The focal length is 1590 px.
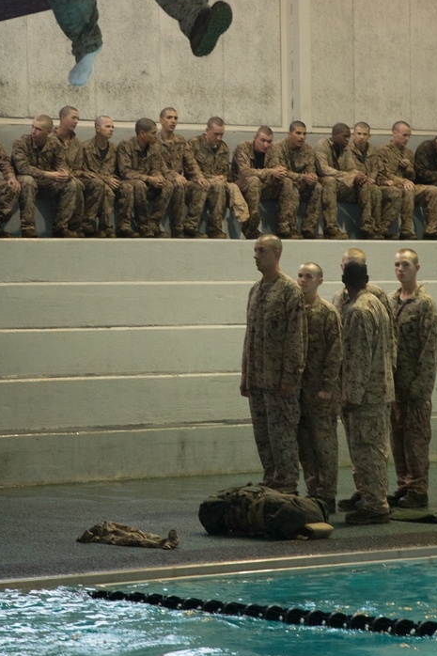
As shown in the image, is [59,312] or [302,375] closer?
[302,375]

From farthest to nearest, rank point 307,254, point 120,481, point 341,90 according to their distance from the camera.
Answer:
point 341,90
point 307,254
point 120,481

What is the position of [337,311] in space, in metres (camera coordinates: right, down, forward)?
(0.83, -0.12, 11.17)

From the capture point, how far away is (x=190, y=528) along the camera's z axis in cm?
1069

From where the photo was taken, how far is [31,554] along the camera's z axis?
31.3 ft

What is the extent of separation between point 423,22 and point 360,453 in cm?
1149

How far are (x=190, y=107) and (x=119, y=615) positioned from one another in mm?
12208

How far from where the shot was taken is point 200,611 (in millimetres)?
8319

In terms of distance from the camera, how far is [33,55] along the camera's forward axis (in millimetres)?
18695

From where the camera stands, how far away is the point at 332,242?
54.2ft

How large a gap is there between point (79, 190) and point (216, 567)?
23.5 ft

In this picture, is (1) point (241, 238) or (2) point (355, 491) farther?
(1) point (241, 238)

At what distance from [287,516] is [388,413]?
168 centimetres

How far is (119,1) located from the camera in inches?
755

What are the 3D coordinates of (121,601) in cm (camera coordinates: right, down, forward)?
(-51, 143, 847)

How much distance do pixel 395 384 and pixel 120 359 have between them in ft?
11.4

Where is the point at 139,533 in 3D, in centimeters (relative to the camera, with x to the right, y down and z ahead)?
(-49, 127, 997)

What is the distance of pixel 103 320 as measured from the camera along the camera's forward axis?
14503mm

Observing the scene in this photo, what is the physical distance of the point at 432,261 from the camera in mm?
16883

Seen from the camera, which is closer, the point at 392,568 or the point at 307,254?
the point at 392,568

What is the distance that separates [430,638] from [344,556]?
1.61 metres

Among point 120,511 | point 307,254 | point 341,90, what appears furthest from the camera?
point 341,90

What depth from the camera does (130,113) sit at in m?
19.3
